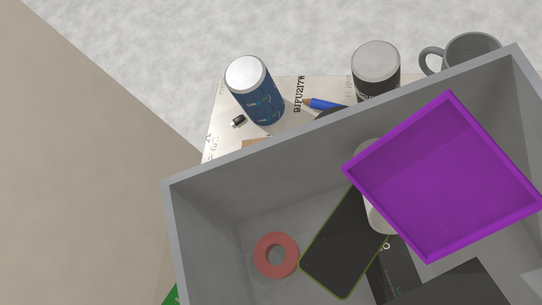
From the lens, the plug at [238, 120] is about 720 mm away.
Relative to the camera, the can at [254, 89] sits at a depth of 602 mm.
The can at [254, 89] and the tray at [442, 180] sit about 308 mm from each other.
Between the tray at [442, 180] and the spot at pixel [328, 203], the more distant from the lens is the spot at pixel [328, 203].
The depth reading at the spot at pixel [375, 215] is 461 mm.
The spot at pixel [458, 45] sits 566 mm from the camera.
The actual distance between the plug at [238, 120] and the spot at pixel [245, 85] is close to 126 mm.
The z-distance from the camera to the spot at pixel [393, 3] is 1698 mm.
